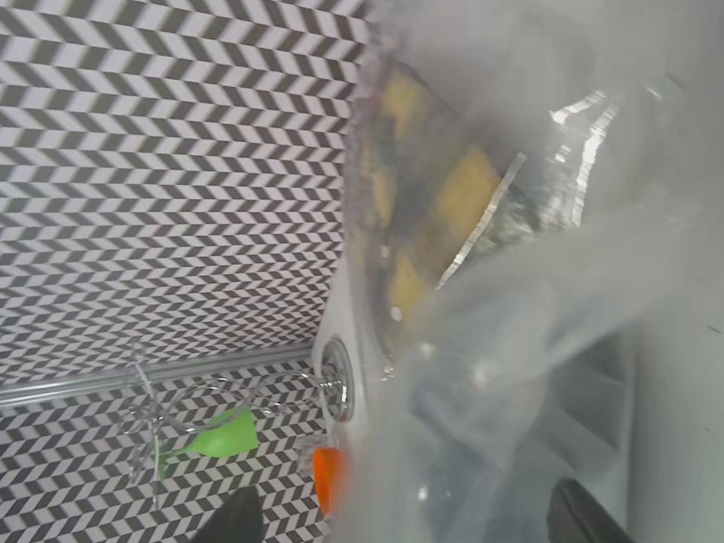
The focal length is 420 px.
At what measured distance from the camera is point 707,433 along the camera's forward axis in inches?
8.29

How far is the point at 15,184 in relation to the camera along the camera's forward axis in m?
0.457

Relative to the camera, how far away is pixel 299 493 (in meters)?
0.853

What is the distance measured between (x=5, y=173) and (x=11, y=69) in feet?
0.411

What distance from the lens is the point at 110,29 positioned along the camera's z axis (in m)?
0.366

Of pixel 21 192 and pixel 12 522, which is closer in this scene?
pixel 21 192

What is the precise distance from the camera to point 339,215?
0.678 metres

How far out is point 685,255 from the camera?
0.212 meters

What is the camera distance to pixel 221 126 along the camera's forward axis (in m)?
0.484

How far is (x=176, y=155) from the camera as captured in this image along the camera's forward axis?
49.5 cm

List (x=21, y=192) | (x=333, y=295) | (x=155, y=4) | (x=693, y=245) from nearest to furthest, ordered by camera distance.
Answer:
(x=693, y=245)
(x=155, y=4)
(x=21, y=192)
(x=333, y=295)

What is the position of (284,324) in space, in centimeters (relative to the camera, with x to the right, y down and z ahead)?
(-16.5, 10.5, 88.4)

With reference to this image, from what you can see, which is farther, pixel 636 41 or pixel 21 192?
pixel 21 192

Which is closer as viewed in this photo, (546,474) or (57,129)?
(546,474)

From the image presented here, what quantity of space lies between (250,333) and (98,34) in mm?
596

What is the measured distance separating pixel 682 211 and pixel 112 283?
69.6 centimetres

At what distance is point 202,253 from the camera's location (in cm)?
64.8

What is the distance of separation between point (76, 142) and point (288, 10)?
265 millimetres

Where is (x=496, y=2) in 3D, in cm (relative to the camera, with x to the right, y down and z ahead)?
(10.2, -19.1, 31.0)

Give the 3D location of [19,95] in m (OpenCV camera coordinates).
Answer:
(-0.329, -0.158, 0.385)

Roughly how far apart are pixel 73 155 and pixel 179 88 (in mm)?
142

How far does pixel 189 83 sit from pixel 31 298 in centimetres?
41.8

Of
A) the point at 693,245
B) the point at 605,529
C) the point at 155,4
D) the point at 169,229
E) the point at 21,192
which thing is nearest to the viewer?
the point at 605,529
